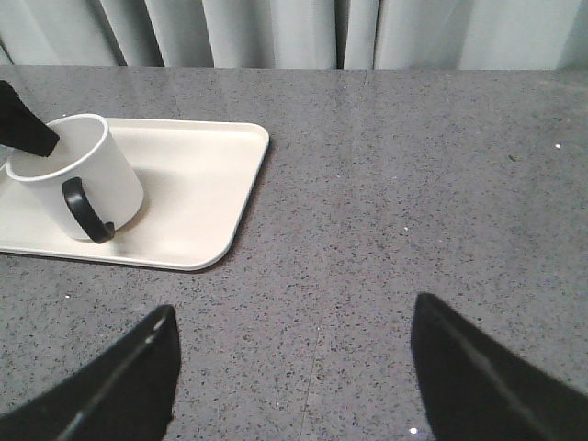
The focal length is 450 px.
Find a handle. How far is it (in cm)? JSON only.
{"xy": [101, 231], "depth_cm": 38.1}
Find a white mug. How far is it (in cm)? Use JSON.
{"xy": [84, 184], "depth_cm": 38.9}
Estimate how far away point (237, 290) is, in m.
0.386
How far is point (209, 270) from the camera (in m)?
0.406
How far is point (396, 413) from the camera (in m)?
0.303
